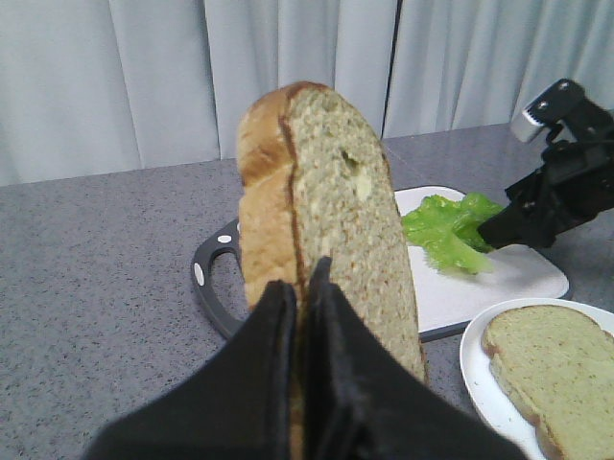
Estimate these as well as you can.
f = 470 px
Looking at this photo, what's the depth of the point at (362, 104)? 760 mm.
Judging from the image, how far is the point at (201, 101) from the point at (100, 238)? 245 mm.
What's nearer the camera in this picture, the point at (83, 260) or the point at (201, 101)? The point at (83, 260).
